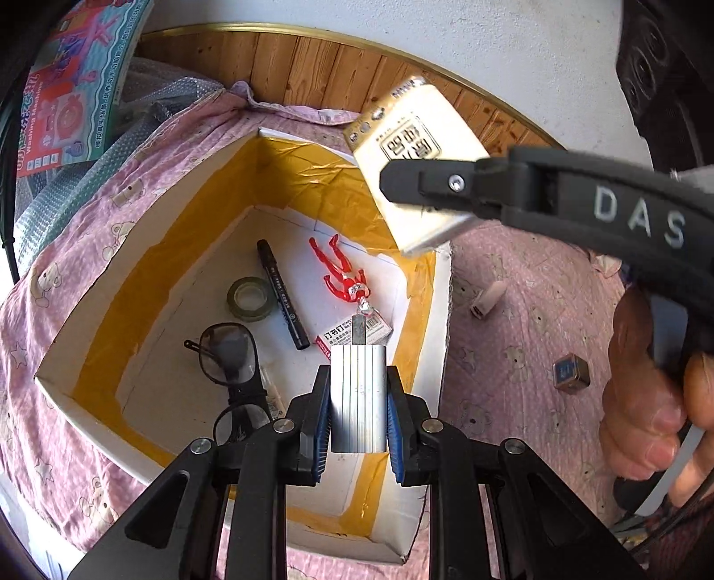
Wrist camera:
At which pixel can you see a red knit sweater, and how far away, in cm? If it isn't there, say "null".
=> null
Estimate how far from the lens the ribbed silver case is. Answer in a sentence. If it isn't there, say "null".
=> Looking through the camera, the ribbed silver case is about 9.7 cm away.
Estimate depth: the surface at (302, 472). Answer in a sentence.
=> The surface at (302, 472) appears at a camera distance of 6.6 cm.
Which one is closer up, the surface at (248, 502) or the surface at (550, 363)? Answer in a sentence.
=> Weighing the surface at (248, 502) against the surface at (550, 363) for camera distance, the nearer is the surface at (248, 502).
